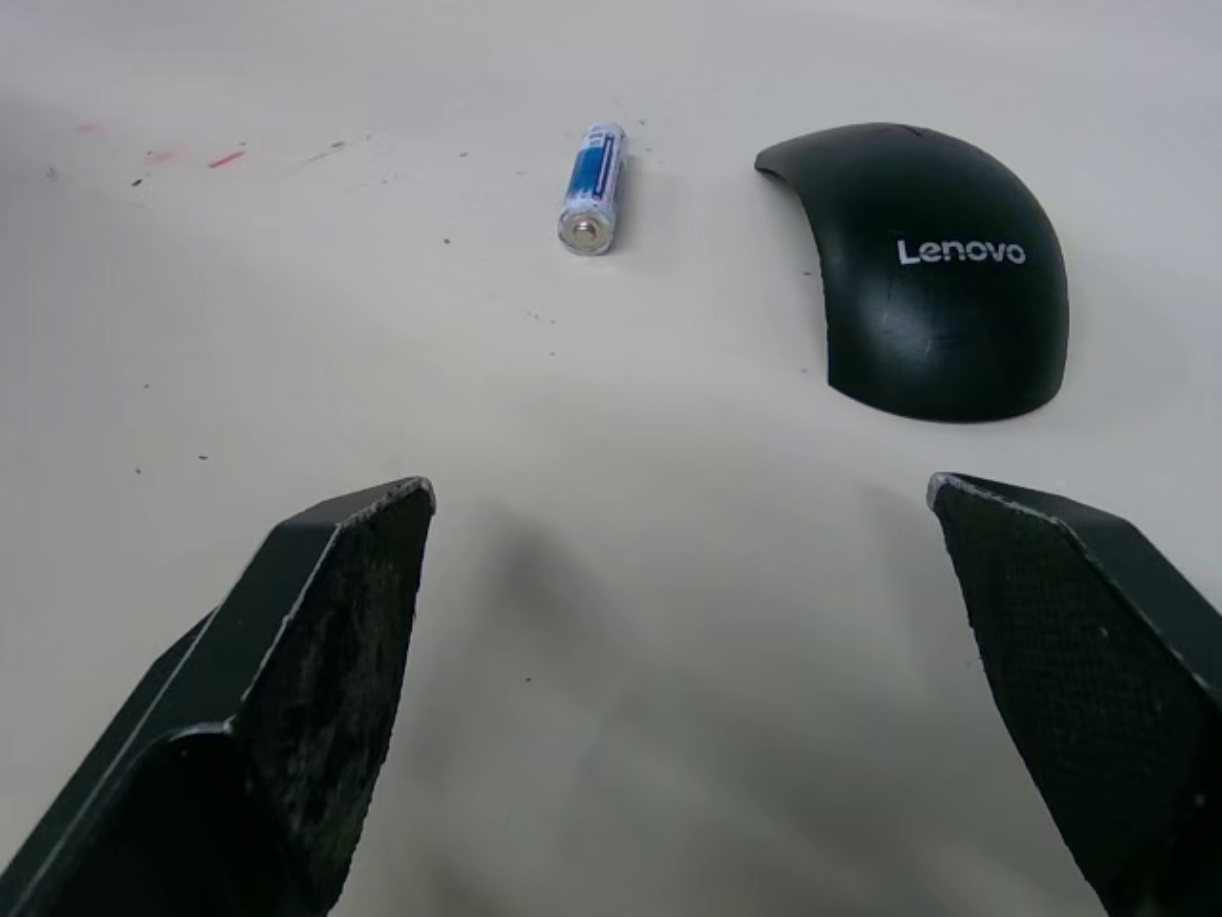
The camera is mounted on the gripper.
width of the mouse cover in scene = 51 mm.
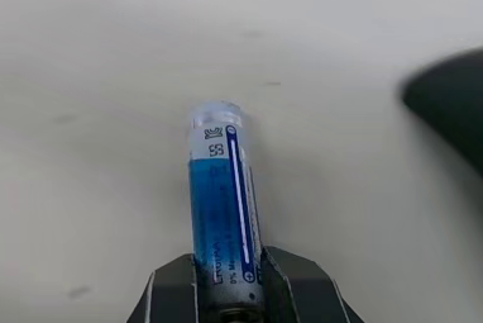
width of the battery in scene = 13 mm.
